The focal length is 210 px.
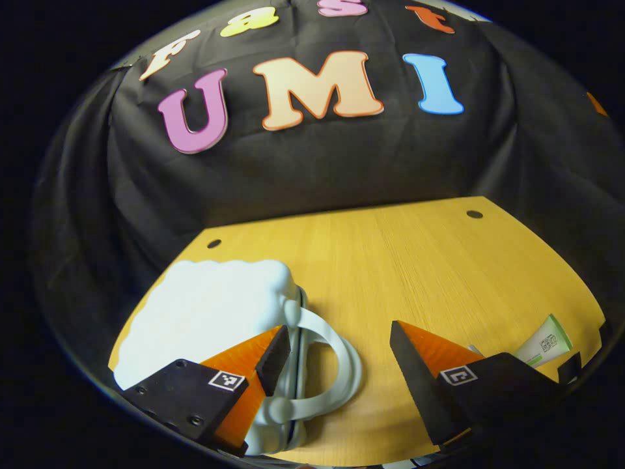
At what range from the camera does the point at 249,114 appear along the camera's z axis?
0.489 meters

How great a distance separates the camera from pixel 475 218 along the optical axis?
481 millimetres

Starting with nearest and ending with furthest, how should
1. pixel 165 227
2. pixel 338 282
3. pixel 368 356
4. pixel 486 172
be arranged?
pixel 368 356, pixel 338 282, pixel 486 172, pixel 165 227

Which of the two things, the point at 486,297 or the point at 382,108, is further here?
the point at 382,108

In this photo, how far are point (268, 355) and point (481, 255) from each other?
1.575ft

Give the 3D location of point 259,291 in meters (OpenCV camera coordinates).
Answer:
(-0.057, 0.068, 0.209)

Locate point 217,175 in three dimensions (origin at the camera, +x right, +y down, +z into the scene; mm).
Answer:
(-323, -223, 627)

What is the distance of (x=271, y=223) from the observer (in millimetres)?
699

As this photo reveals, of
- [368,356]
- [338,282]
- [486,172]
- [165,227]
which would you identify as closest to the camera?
[368,356]

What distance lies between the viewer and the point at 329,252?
19.24 inches

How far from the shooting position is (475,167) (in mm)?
513

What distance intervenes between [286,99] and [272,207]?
397mm

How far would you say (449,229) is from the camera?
46.5 cm

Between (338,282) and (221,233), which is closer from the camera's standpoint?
(338,282)

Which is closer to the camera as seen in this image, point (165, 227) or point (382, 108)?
point (382, 108)

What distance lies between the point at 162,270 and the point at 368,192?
40.34 inches

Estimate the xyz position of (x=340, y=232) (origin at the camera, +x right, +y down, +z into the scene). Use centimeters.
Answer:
(7.6, -0.7, 55.9)

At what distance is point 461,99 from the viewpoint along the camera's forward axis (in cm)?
39.3

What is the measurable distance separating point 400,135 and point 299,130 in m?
0.287

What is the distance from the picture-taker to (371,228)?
54.2cm

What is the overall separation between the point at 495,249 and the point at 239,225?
2.638ft

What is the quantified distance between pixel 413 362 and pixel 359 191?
1.944ft

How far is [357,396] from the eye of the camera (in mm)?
188
